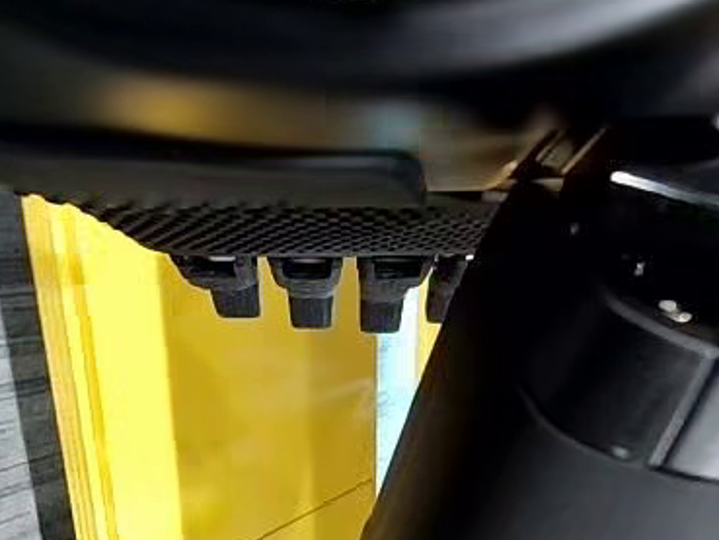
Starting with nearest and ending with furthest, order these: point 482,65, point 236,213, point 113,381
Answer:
1. point 482,65
2. point 236,213
3. point 113,381

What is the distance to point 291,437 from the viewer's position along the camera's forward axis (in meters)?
0.796

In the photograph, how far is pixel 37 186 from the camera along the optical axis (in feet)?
0.228

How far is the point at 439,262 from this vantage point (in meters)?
0.145

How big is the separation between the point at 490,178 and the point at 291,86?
1.00 inches

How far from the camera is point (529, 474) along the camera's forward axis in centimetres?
6.4

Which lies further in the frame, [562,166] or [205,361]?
[205,361]

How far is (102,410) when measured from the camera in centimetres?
58.7

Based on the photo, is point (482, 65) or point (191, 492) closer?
point (482, 65)

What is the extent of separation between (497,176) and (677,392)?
29 mm

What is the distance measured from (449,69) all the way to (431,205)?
0.119 ft

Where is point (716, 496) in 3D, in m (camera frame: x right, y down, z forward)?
(0.038, 0.024, 0.061)

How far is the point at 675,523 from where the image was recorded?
62 mm

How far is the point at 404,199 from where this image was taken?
71 millimetres

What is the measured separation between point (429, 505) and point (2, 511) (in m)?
0.793

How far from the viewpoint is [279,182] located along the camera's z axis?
67mm

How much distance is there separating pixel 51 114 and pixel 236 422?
704 millimetres

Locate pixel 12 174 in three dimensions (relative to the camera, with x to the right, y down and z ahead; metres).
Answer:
(-0.037, -0.010, 0.067)

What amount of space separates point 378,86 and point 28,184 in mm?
42

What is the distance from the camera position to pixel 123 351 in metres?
0.603

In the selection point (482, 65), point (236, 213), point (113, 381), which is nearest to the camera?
point (482, 65)

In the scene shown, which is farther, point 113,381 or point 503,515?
point 113,381

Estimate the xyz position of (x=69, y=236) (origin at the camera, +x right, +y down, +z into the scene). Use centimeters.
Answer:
(-26.9, -2.9, 56.2)
